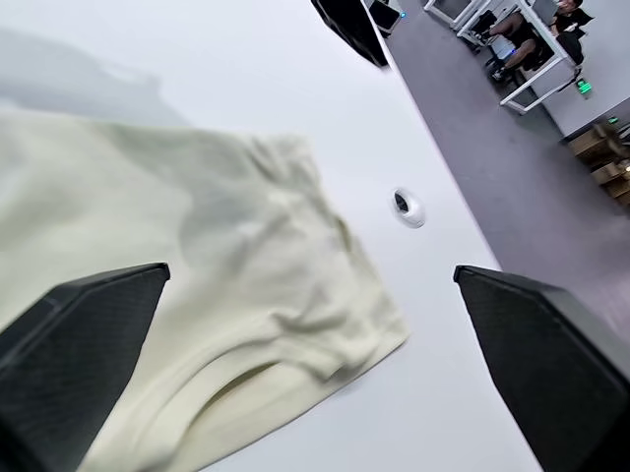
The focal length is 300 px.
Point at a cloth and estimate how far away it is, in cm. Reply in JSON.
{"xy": [277, 312], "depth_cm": 22.3}
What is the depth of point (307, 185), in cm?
30.0
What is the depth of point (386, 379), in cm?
25.0
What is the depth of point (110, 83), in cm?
23.0
